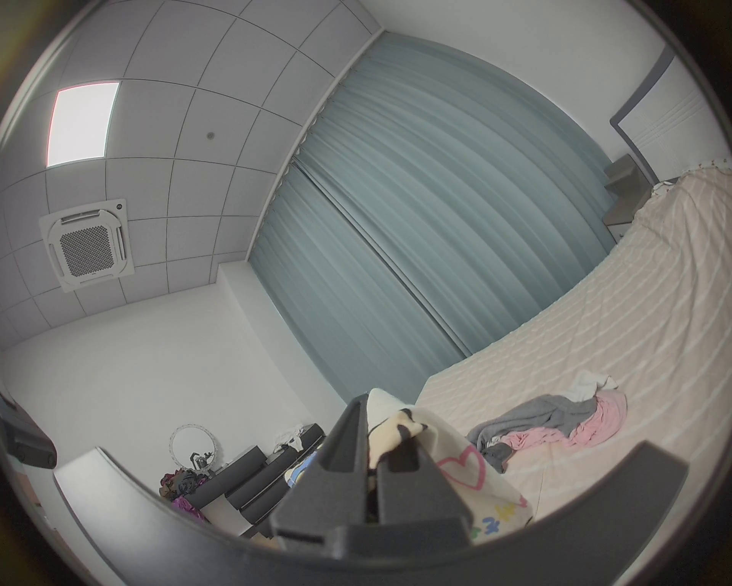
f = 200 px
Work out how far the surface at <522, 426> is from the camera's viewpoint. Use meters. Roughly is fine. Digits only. 0.36
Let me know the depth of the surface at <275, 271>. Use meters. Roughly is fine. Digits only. 2.37
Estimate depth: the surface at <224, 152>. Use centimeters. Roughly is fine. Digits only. 131
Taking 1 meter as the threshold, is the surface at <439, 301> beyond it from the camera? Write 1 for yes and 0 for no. 1
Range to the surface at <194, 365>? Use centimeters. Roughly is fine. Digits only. 171
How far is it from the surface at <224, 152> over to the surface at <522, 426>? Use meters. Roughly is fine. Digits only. 2.53
